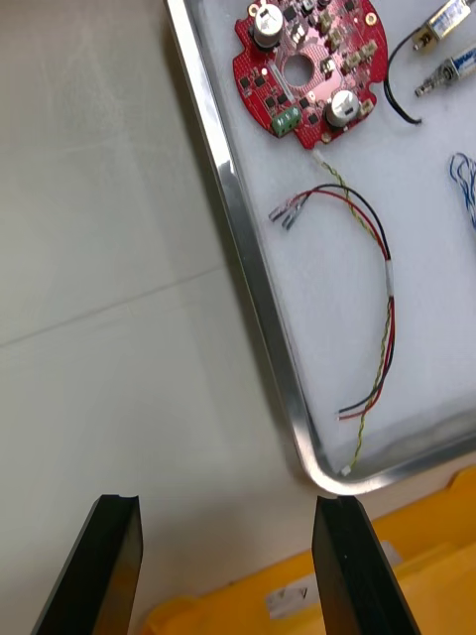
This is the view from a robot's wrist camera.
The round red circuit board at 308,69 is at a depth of 23.9 centimeters.
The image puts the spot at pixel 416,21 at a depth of 24.7 centimeters.
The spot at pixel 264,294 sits 23.4 centimeters from the camera.
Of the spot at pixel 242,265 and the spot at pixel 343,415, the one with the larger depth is the spot at pixel 343,415.
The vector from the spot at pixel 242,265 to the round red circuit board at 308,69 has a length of 12.9 centimeters.
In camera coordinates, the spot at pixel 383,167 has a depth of 25.6 centimeters.
